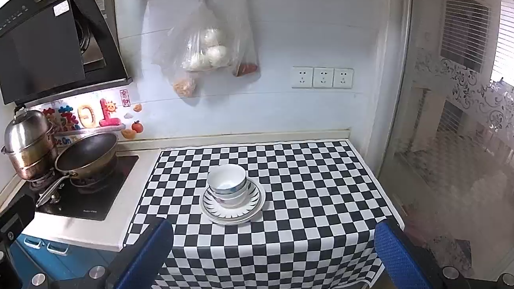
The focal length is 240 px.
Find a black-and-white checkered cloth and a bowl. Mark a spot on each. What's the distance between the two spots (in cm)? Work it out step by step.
Black-and-white checkered cloth: pixel (308, 242), depth ≈ 64.6 cm
Bowl: pixel (225, 180), depth ≈ 71.8 cm
Gap across the image ≈ 30.0 cm
Depth gap = 71.8 - 64.6 = 7.2 cm
Distance = √(gap across the image² + depth gap²) = √(30.0² + 7.2²) = 30.9 cm
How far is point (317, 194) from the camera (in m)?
0.818
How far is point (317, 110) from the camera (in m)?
1.112
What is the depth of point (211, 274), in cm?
66.6
